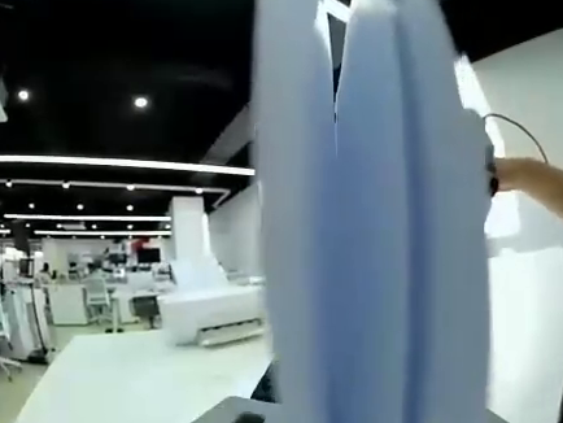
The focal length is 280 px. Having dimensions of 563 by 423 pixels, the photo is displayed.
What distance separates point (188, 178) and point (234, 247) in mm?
1757

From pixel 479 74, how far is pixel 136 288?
4.972 m

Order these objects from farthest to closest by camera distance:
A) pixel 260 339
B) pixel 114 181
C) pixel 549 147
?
pixel 114 181
pixel 549 147
pixel 260 339

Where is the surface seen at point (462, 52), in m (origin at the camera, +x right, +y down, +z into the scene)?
(1.941, -1.843, 2.210)

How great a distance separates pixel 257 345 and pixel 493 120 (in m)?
2.780

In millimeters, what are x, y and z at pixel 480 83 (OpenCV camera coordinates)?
(1998, -1368, 2063)

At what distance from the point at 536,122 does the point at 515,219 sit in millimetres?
973

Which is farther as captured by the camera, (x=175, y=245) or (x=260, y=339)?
(x=175, y=245)

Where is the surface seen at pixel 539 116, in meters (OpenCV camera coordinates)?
(2.298, -0.907, 1.557)

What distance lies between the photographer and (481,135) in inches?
10.64

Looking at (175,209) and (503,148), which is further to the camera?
(175,209)

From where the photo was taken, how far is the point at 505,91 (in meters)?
1.838

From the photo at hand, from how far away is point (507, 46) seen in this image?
172.3cm

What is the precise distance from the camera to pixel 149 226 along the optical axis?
5969 mm

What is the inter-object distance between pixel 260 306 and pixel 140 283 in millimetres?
3217

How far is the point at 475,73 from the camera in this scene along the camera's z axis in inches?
82.70

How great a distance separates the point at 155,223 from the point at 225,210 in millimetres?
1770

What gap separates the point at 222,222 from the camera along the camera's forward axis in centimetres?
630.0

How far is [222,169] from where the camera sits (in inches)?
186.03

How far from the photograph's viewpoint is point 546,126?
1503mm

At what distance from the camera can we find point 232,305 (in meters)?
0.863

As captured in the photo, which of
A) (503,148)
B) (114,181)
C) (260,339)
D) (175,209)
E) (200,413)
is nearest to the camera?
(200,413)

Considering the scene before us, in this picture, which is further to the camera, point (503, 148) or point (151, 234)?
point (151, 234)
